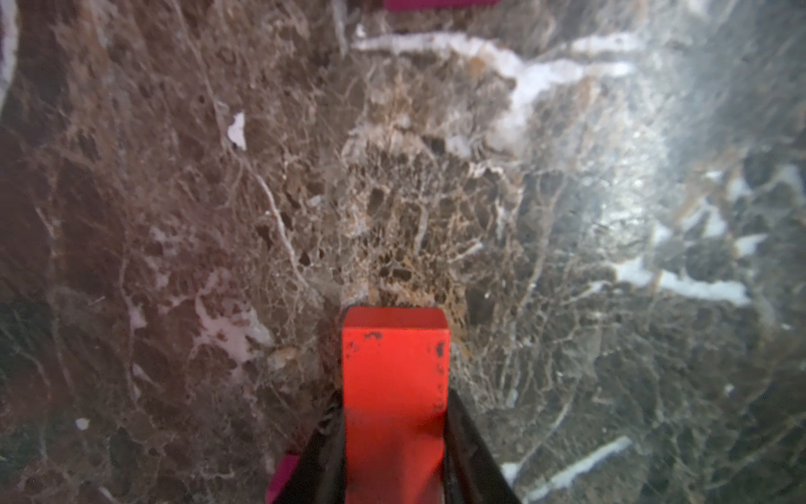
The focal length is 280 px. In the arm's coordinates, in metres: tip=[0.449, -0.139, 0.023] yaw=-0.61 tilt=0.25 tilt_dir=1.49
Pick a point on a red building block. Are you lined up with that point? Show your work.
Red building block: pixel (394, 384)
Spot straight below the gripper: (396, 404)
Offset right in the picture ~ 0.001 m
Offset up in the picture ~ 0.018 m
Picture right, in the arm's axes = (cos(yaw), sin(yaw)) = (cos(-0.61), sin(-0.61)) = (0.820, -0.573)
Picture up, in the arm's axes = (-sin(yaw), cos(yaw)) = (0.573, 0.820)
Move = offset right * picture right + offset up * picture up = 0.001 * (0.820, -0.573) + 0.018 * (0.573, 0.820) = (0.011, 0.014) m
Target = tip + move = (0.449, -0.139) + (0.011, 0.014) = (0.460, -0.125) m
Distance to move = sqrt(0.011**2 + 0.014**2) = 0.018 m
Lined up (within 0.02 m)? 0.018 < 0.02, so yes
